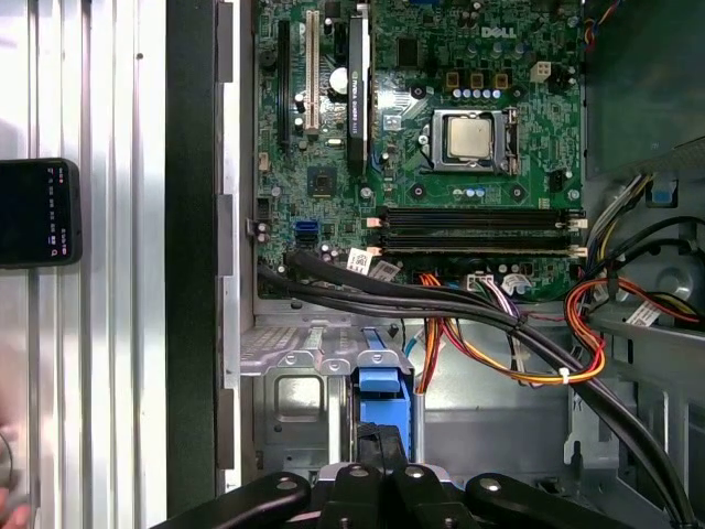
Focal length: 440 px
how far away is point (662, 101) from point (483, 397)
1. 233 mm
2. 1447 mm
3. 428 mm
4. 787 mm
1.

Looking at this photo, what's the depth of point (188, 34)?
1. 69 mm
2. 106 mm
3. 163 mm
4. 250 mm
3.

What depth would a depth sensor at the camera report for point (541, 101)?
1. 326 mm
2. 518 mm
1.

